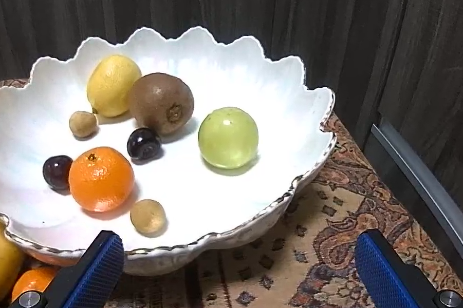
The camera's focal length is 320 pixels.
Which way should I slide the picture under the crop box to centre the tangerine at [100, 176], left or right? Right
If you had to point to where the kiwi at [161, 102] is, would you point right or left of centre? Left
